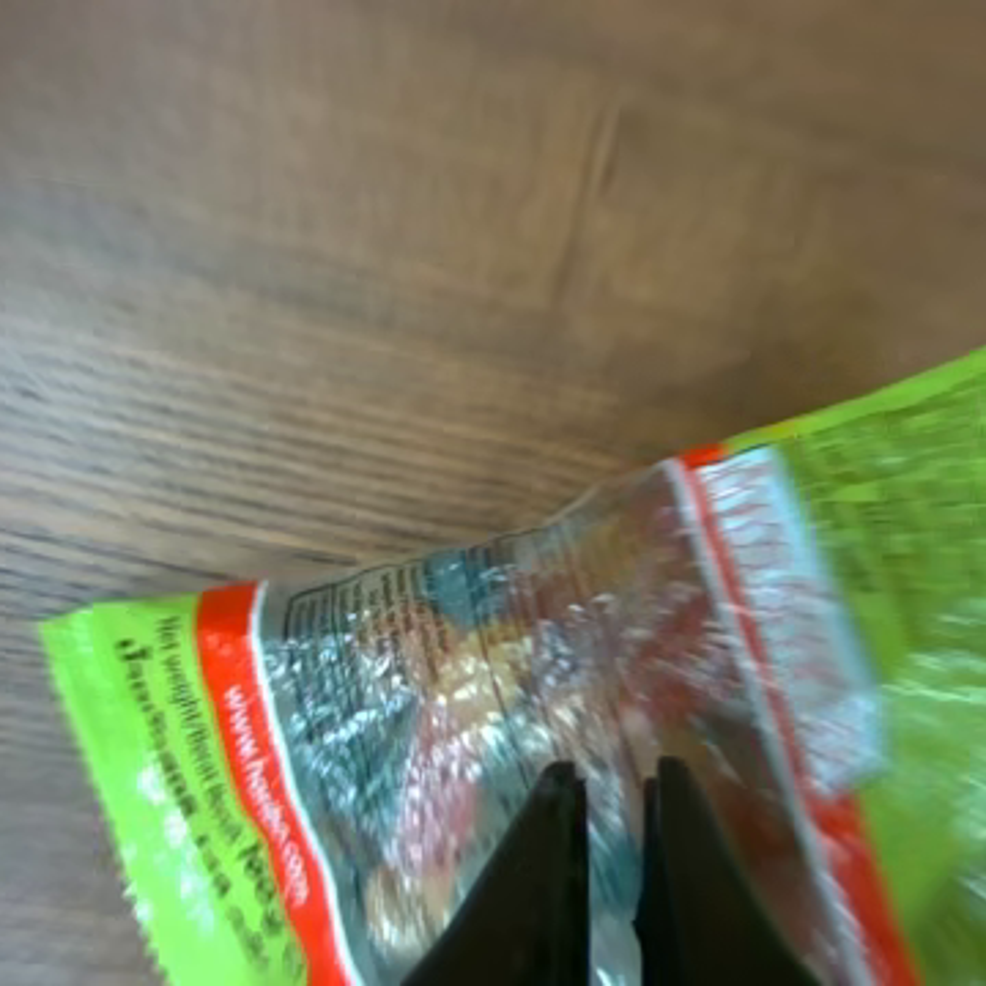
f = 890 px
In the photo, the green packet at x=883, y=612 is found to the right of the gripper.
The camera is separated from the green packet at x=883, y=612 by 138 millimetres.
